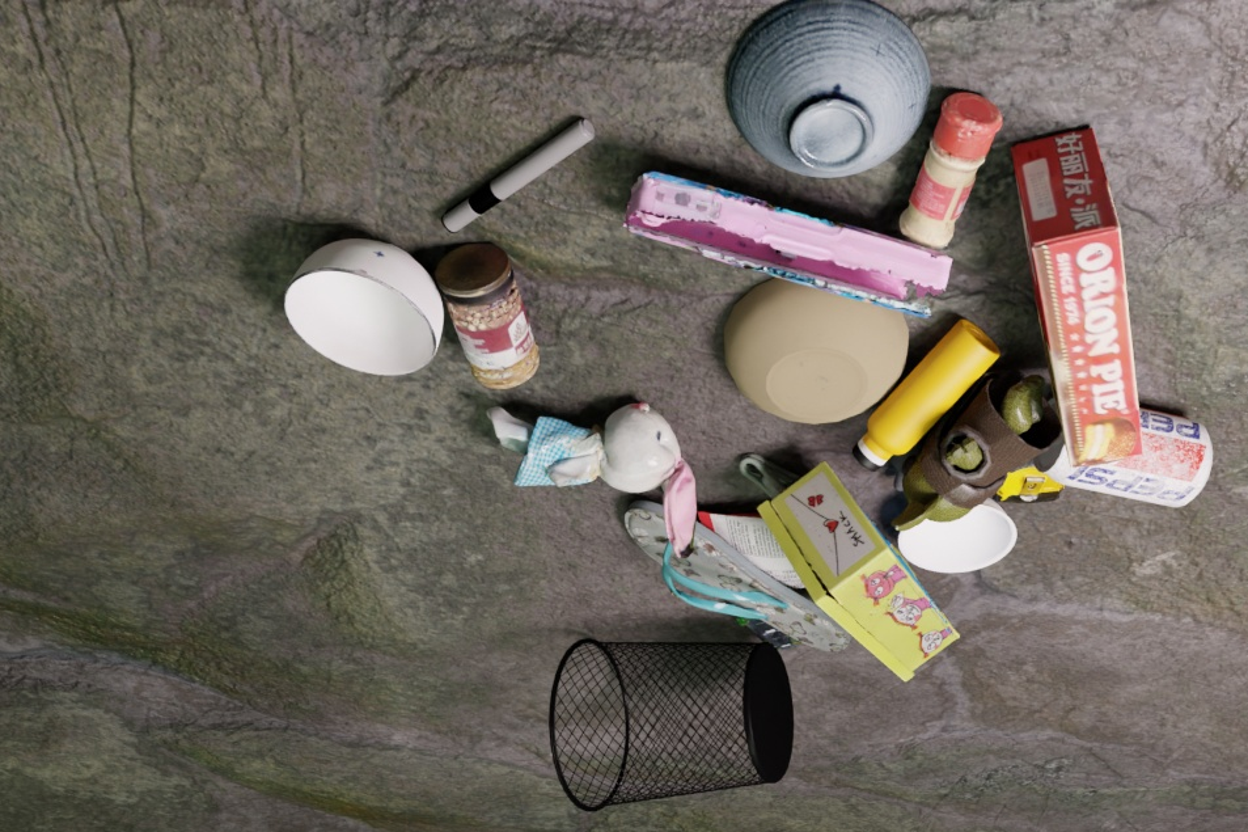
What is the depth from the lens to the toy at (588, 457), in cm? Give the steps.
Edges: (488, 411), (697, 505)
Real size across the line of sight ≈ 19.9 cm
Size in pixels = √((697 − 488)² + (505 − 411)²) = 229 px
Focal length ≈ 1200 px
Depth = focal length × real size / size in pixels = 1200 × 19.9 / 229 = 104.3 cm
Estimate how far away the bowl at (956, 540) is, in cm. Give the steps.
Edges: (905, 559), (1015, 524)
Real size across the line of sight ≈ 10.9 cm
Size in pixels = √((1015 − 905)² + (559 − 524)²) = 115 px
Depth = focal length × real size / size in pixels = 1200 × 10.9 / 115 = 113.7 cm
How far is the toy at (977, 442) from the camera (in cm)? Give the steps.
Edges: (893, 523), (1060, 422)
Real size across the line of sight ≈ 16.2 cm
Size in pixels = √((1060 − 893)² + (523 − 422)²) = 195 px
Depth = focal length × real size / size in pixels = 1200 × 16.2 / 195 = 99.7 cm
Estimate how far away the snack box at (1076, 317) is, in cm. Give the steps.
Edges: (1052, 133), (1110, 463)
Real size across the line of sight ≈ 24.6 cm
Size in pixels = √((1110 − 1052)² + (463 − 133)²) = 335 px
Depth = focal length × real size / size in pixels = 1200 × 24.6 / 335 = 88.1 cm
